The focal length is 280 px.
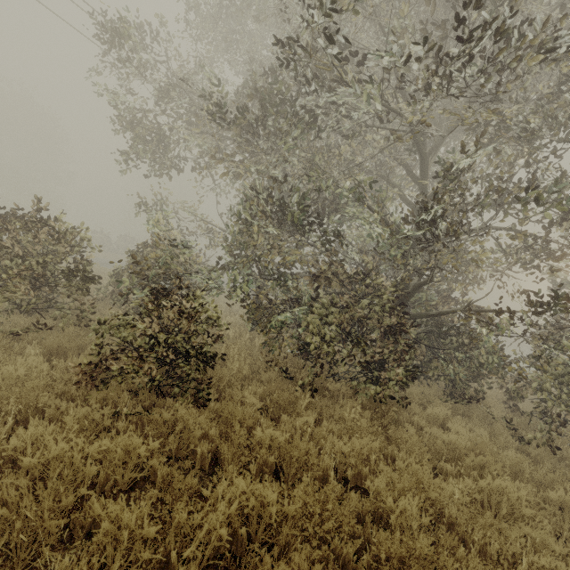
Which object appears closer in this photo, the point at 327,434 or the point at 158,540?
the point at 158,540

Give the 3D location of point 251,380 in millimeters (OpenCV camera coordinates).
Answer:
(-839, 2404, 7156)

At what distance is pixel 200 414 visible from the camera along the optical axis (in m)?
4.61

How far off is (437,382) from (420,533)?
7.59 meters

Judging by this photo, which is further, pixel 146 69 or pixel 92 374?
pixel 146 69

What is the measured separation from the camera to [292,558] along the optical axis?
8.78ft

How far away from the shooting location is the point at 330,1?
314 centimetres

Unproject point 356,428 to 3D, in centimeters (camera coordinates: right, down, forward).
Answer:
(132, 264, 523)

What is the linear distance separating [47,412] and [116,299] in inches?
246

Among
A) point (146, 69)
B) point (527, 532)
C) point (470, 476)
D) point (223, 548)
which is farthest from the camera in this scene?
point (146, 69)

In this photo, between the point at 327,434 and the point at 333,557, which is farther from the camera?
the point at 327,434

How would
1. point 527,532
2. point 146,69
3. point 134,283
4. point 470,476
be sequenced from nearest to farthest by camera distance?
point 527,532 < point 470,476 < point 134,283 < point 146,69

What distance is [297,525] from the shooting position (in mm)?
3111

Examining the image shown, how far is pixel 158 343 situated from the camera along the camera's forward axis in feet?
14.2

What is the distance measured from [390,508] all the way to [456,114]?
15.0ft

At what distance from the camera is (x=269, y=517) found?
3.01 meters

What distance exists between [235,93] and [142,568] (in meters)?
9.93

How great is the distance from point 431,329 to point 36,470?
8806mm

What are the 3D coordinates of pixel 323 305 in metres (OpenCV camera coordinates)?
(0.83, 0.45, 6.08)

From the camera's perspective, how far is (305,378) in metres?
6.49

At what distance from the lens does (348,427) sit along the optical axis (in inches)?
207
